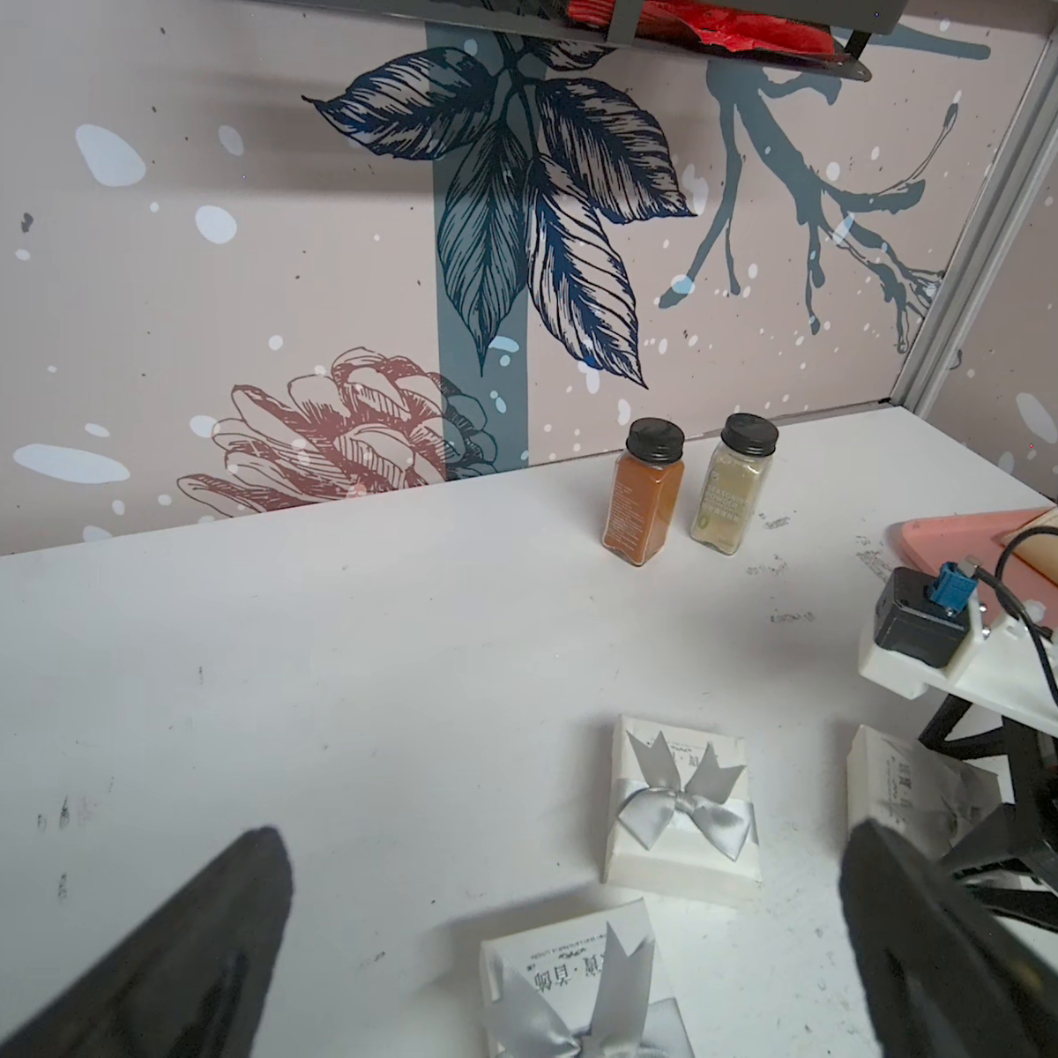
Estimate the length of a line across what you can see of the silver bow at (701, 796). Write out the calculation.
Physical span ≈ 6.8 cm
Endpoints: (619, 786), (749, 803)
Span in the image = √((749 - 619)² + (803 - 786)²) = 131 px
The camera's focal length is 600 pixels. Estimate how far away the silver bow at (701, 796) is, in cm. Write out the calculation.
Distance = focal length × physical span / span in the image = 600 × 6.8 / 131 = 31.1 cm
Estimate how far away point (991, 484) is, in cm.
66.0
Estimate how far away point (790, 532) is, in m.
0.552
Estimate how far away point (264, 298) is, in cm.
43.9
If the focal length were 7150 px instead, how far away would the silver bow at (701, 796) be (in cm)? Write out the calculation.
Distance = focal length × physical span / span in the image = 7150 × 6.8 / 131 = 371.1 cm
